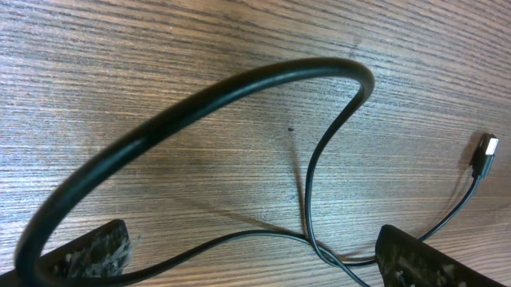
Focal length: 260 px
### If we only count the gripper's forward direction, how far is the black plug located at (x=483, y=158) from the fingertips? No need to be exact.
about 0.09 meters

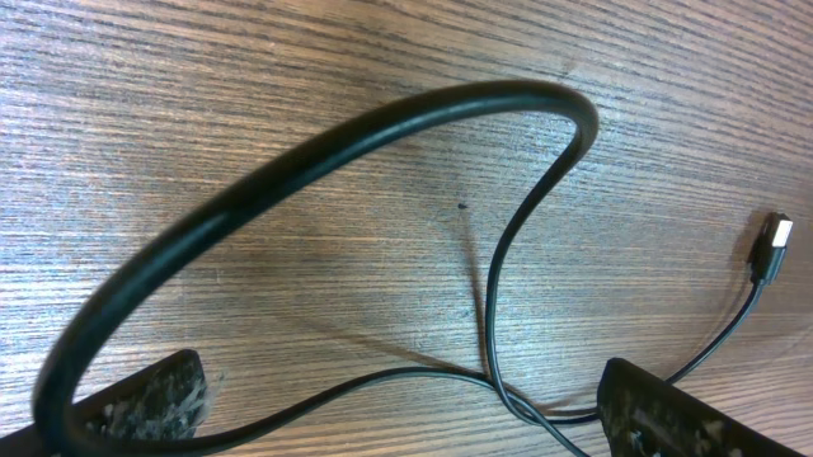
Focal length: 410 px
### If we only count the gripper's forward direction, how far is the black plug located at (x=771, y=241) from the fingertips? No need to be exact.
about 0.09 meters

